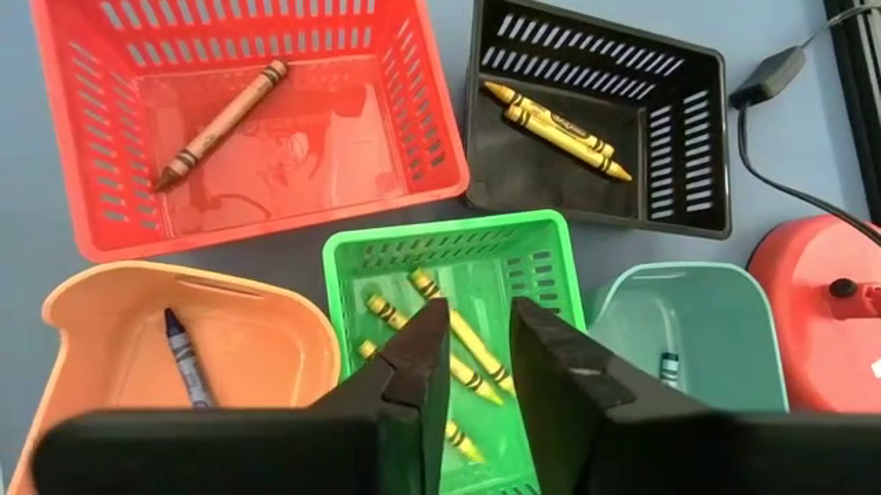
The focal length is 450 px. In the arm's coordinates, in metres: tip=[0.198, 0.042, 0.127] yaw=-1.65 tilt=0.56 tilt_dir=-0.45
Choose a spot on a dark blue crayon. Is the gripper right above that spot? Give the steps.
Dark blue crayon: at (183, 360)
Going straight down, the gripper lands at: (402, 317)
Gap right in the image ≈ -0.102 m
Gap up in the image ≈ -0.019 m
Image right, in the arm's axes = (cos(yaw), sin(yaw)) = (cos(-1.65), sin(-1.65)) = (-0.079, -0.997)
Image up, in the arm's axes = (-sin(yaw), cos(yaw)) = (0.997, -0.079)
Move = gap right · image right + gap up · image up = -0.102 · (-0.079, -0.997) + (-0.019) · (0.997, -0.079) = (-0.011, 0.103) m
New position = tip + move = (0.198, 0.042) + (-0.011, 0.103) = (0.187, 0.145) m
Length of the move = √((-0.011)² + 0.103²) = 0.104 m
Lined up (within 0.02 m)? 0.104 ≥ 0.02, so no
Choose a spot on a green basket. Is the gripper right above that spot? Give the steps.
Green basket: at (454, 261)
Going straight down, the gripper lands at: (402, 317)
Gap right in the image ≈ 0.029 m
Gap up in the image ≈ 0.031 m
Image right, in the arm's axes = (cos(yaw), sin(yaw)) = (cos(-1.65), sin(-1.65)) = (-0.079, -0.997)
Image up, in the arm's axes = (-sin(yaw), cos(yaw)) = (0.997, -0.079)
Move = gap right · image right + gap up · image up = 0.029 · (-0.079, -0.997) + 0.031 · (0.997, -0.079) = (0.029, -0.031) m
New position = tip + move = (0.198, 0.042) + (0.029, -0.031) = (0.227, 0.011) m
Length of the move = √(0.029² + (-0.031)²) = 0.042 m
Lined up (within 0.02 m)? 0.042 ≥ 0.02, so no
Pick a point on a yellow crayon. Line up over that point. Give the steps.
Yellow crayon: at (558, 131)
Going straight down, the gripper lands at: (402, 317)
Gap right in the image ≈ 0.093 m
Gap up in the image ≈ 0.113 m
Image right, in the arm's axes = (cos(yaw), sin(yaw)) = (cos(-1.65), sin(-1.65)) = (-0.079, -0.997)
Image up, in the arm's axes = (-sin(yaw), cos(yaw)) = (0.997, -0.079)
Move = gap right · image right + gap up · image up = 0.093 · (-0.079, -0.997) + 0.113 · (0.997, -0.079) = (0.105, -0.102) m
New position = tip + move = (0.198, 0.042) + (0.105, -0.102) = (0.303, -0.060) m
Length of the move = √(0.105² + (-0.102)²) = 0.146 m
Lined up to begin with (within 0.02 m)? 0.146 ≥ 0.02, so no
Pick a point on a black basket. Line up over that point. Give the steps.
Black basket: at (599, 110)
Going straight down, the gripper lands at: (402, 317)
Gap right in the image ≈ 0.128 m
Gap up in the image ≈ 0.134 m
Image right, in the arm's axes = (cos(yaw), sin(yaw)) = (cos(-1.65), sin(-1.65)) = (-0.079, -0.997)
Image up, in the arm's axes = (-sin(yaw), cos(yaw)) = (0.997, -0.079)
Move = gap right · image right + gap up · image up = 0.128 · (-0.079, -0.997) + 0.134 · (0.997, -0.079) = (0.123, -0.138) m
New position = tip + move = (0.198, 0.042) + (0.123, -0.138) = (0.321, -0.096) m
Length of the move = √(0.123² + (-0.138)²) = 0.185 m
Lined up to begin with (within 0.02 m)? 0.185 ≥ 0.02, so no
